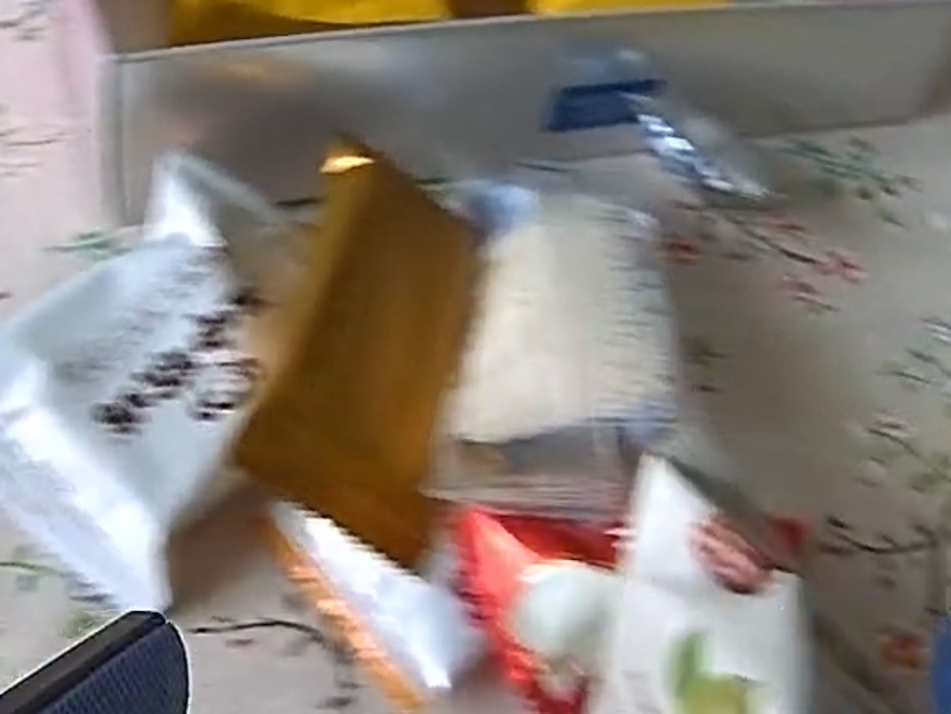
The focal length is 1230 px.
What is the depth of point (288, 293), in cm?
22.8
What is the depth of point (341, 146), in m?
0.26
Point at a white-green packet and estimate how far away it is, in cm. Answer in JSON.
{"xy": [696, 672], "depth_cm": 16.3}
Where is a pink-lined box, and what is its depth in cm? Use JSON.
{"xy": [775, 72], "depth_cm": 33.4}
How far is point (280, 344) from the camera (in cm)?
21.4
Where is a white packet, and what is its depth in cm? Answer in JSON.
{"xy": [107, 392], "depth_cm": 20.9}
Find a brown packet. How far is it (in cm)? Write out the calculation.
Position in the image: (367, 379)
Edge pixels: (276, 323), (455, 382)
Span in pixels = sqrt((455 - 276)^2 + (382 - 323)^2) = 188 px
Physical span: about 3.5 cm
Distance = focal length * physical span / span in pixels = 1230 * 3.5 / 188 = 22.9 cm
